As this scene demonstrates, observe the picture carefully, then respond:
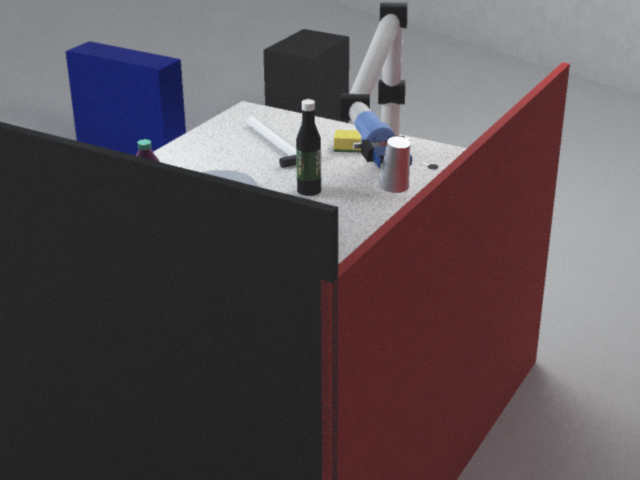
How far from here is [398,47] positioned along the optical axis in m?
2.579

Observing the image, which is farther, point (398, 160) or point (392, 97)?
point (392, 97)

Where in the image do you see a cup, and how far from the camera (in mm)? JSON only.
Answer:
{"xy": [396, 166], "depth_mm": 2175}

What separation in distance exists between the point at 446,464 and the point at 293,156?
2.809 ft

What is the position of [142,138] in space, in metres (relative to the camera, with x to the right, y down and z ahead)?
(-0.705, -0.403, 4.156)

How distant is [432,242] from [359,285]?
0.307 metres

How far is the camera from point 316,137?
8.119ft

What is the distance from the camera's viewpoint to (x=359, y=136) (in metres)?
2.754

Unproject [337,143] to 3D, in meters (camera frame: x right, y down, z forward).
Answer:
(0.046, -0.254, 2.753)

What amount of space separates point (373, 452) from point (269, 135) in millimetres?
1096

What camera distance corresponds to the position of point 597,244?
11.735 ft

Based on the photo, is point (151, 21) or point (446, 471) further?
point (151, 21)

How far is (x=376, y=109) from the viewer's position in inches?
184.27

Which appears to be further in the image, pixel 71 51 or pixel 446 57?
pixel 446 57

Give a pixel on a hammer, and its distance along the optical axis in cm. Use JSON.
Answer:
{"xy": [276, 142], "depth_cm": 277.7}

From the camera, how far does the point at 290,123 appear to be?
9.647 ft

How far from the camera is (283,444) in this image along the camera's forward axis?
6.117 feet

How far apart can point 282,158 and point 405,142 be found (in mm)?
562

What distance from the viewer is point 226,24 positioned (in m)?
5.810
